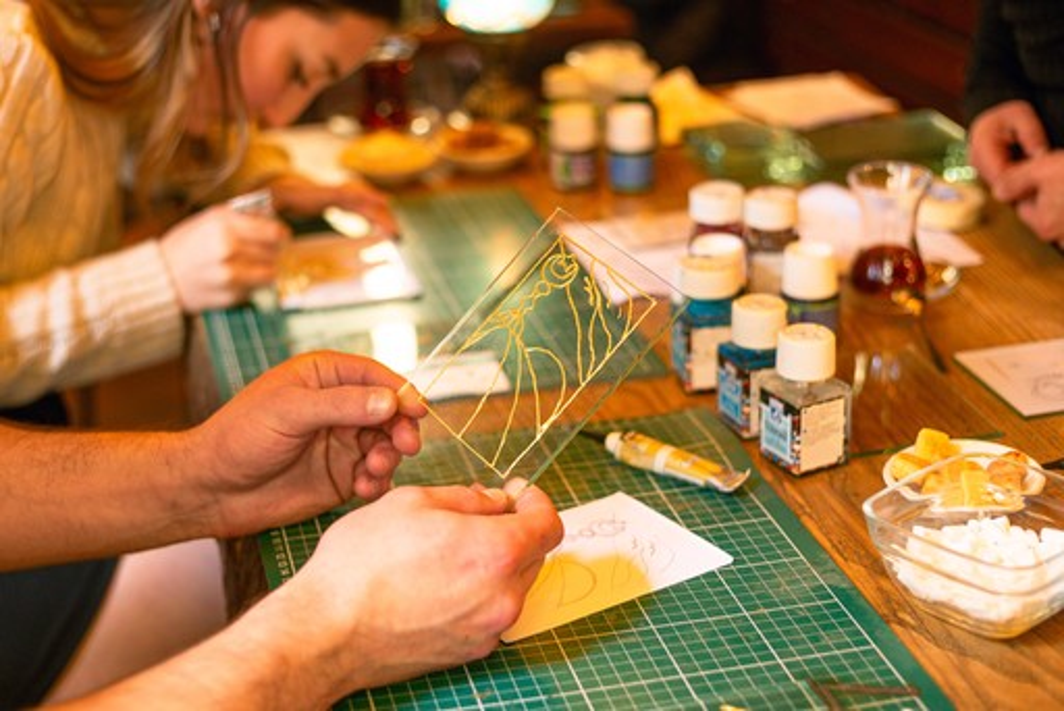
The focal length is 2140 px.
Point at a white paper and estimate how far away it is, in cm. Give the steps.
Location: (612, 562)
Opposite edges: (503, 633), (688, 531)
Apparent size = √((688 − 503)² + (633 − 531)²) = 211 px
Physical size ≈ 9.7 cm
Depth = focal length × physical size / apparent size = 2140 × 9.7 / 211 = 98.4 cm
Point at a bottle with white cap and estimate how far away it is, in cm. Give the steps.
Location: (805, 402)
Opposite edges: (805, 325), (805, 472)
Apparent size = 472 − 325 = 147 px
Physical size ≈ 7.1 cm
Depth = focal length × physical size / apparent size = 2140 × 7.1 / 147 = 103.4 cm
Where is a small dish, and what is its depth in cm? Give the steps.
Location: (973, 456)
Opposite edges: (884, 472), (1038, 466)
Apparent size = √((1038 − 884)² + (472 − 466)²) = 154 px
Physical size ≈ 7.1 cm
Depth = focal length × physical size / apparent size = 2140 × 7.1 / 154 = 98.7 cm
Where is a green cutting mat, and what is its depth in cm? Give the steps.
Location: (441, 267)
Opposite edges: (208, 346), (537, 229)
Apparent size = √((537 − 208)² + (346 − 229)²) = 349 px
Physical size ≈ 21.7 cm
Depth = focal length × physical size / apparent size = 2140 × 21.7 / 349 = 133.1 cm
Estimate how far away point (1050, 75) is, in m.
1.35
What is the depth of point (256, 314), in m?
1.28
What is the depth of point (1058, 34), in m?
1.33
